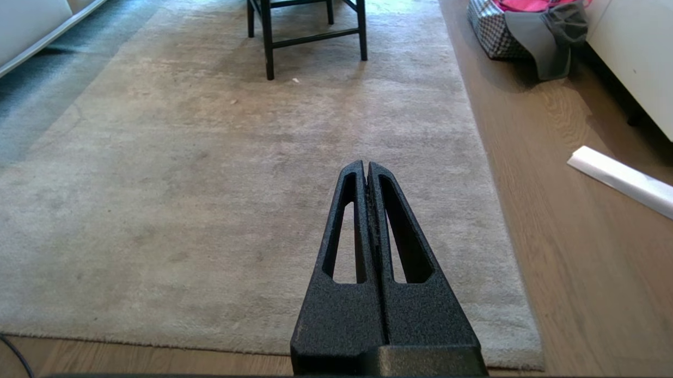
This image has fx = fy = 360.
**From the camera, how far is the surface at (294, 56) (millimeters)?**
1479 millimeters

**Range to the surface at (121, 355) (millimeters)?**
714 millimeters

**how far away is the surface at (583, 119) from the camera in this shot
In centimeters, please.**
121.6 centimeters

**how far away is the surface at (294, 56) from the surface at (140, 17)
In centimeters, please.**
89.1 centimeters

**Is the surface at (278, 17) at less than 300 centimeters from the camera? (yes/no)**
Yes

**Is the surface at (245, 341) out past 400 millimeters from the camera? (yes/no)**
Yes

